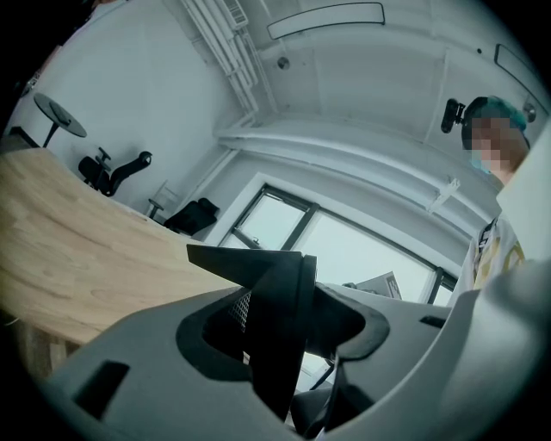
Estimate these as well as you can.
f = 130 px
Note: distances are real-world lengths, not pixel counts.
Can you estimate how far pixel (300, 316) is from pixel (281, 229)? Tell me briefly. -> ~1.568m
From this vantage point, how far off is pixel (266, 130)? Tell me briefly. -> It's about 1.280m away.
hey which is further back, pixel (331, 149) or pixel (300, 316)
Tell me briefly. -> pixel (331, 149)
For pixel (281, 229) and pixel (376, 227), how much farther from the camera is the first? Tell me briefly. -> Something like 0.508m.
If you stretched a string from pixel (266, 130) straight to pixel (331, 149), how long would it be? Tell me briefly. -> roughly 0.744m
